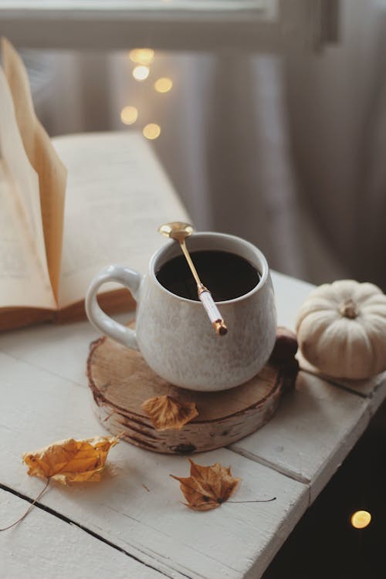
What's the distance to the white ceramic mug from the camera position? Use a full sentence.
The range from the camera to the white ceramic mug is 71.1 centimetres.

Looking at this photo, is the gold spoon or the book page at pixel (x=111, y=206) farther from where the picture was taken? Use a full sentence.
Looking at the gold spoon and the book page at pixel (x=111, y=206), the one further back is the book page.

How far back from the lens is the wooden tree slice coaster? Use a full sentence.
Relative to the camera, the wooden tree slice coaster sits at a depth of 75.0 centimetres.

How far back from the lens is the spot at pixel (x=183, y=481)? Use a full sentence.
From where the picture was taken, the spot at pixel (x=183, y=481) is about 71.7 centimetres away.

